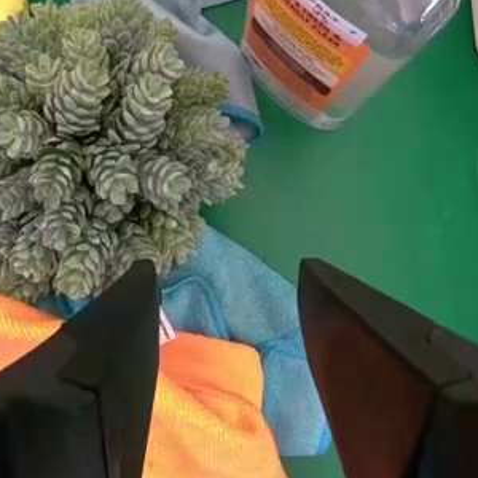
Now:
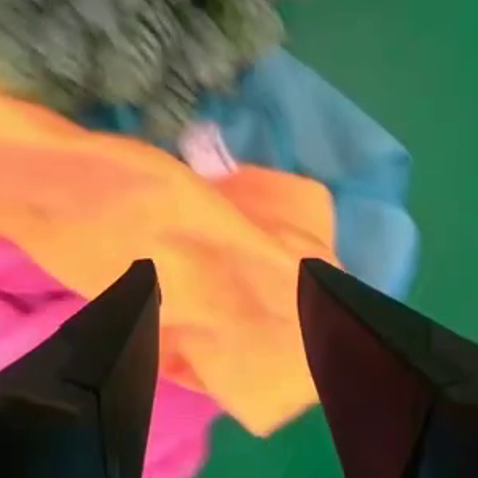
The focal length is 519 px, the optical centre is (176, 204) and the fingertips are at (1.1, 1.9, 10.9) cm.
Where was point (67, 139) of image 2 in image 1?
[27, 322]
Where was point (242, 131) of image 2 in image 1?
[181, 304]
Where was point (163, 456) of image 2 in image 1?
out of view
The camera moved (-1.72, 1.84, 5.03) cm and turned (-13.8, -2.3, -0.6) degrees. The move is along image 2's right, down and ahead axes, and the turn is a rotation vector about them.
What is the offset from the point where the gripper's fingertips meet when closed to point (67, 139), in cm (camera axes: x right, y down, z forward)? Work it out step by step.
Same point in image 1: (27, 322)
Lens distortion: small
With the camera's turn undone = (27, 322) rotated by (13.8, 2.3, 0.6) degrees = (52, 193)
Shift in y = 193 - 139 = 54 px
Pixels from centre = 193 - 204 = -11 px
Depth = (focal length * move down - pixels from centre * move ahead) / shift = (519 * 1.84 - (-11) * 5.03) / 54 = (954.96 - (-55.33)) / 54 = 1010.29 / 54 = 18.7 cm
Right of the camera = (x - centre x) * depth / focal length = (67 - 176) * 18.7 / 519 = -3.9 cm
Down from the camera = (y - centre y) * depth / focal length = (139 - 204) * 18.7 / 519 = -2.3 cm
Offset = (right, down, depth) - fingertips = (-3.9, -2.3, 18.7) - (1.1, 1.9, 10.9) = (-5.0, -4.2, 7.8) cm
Would closing now pinch that exact spot? no
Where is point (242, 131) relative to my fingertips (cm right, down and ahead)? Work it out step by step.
Same point in image 1: (181, 304)
Lens distortion: small
With the camera's turn undone = (181, 304) rotated by (13.8, 2.3, 0.6) degrees = (201, 178)
Shift in y = 178 - 131 = 47 px
Pixels from centre = 178 - 204 = -26 px
Depth = (focal length * move down - pixels from centre * move ahead) / shift = (519 * 1.84 - (-26) * 5.03) / 47 = (954.96 - (-130.78)) / 47 = 1085.74 / 47 = 23.1 cm
Right of the camera = (x - centre x) * depth / focal length = (242 - 176) * 23.1 / 519 = 2.9 cm
Down from the camera = (y - centre y) * depth / focal length = (131 - 204) * 23.1 / 519 = -3.2 cm
Offset = (right, down, depth) - fingertips = (2.9, -3.2, 23.1) - (1.1, 1.9, 10.9) = (1.8, -5.1, 12.2) cm
Would closing now pinch that exact spot? no
